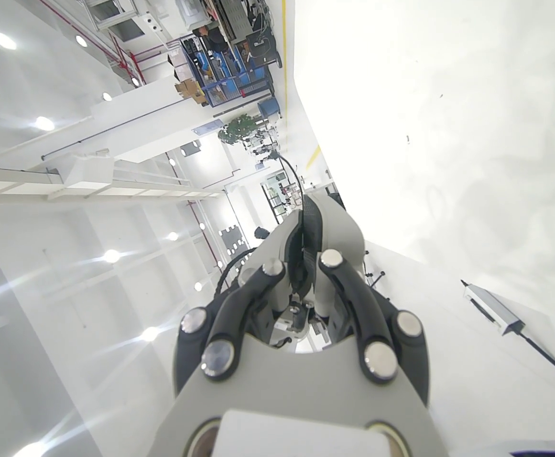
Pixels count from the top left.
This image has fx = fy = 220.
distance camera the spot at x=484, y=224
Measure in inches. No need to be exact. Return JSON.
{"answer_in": 8}
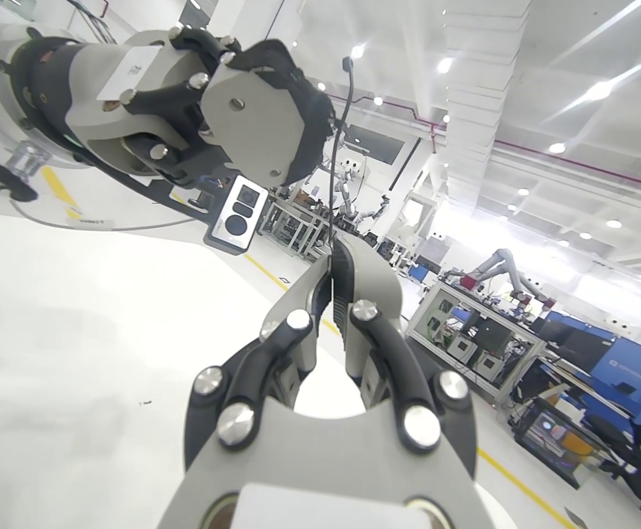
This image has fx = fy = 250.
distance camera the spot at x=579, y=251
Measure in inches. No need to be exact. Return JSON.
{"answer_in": 217}
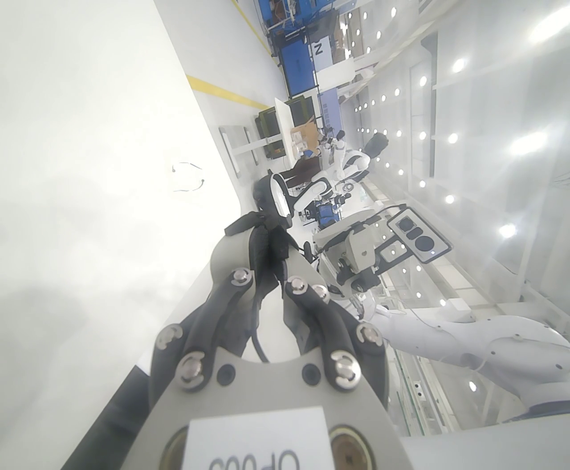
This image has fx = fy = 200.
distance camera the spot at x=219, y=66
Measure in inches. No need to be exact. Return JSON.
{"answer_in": 85}
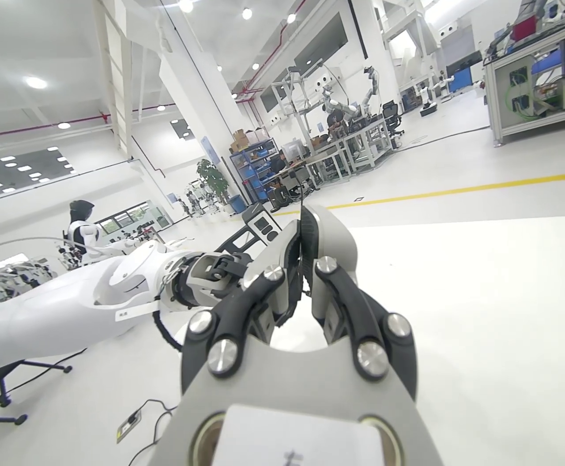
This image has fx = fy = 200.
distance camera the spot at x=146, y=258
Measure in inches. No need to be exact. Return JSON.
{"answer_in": 10}
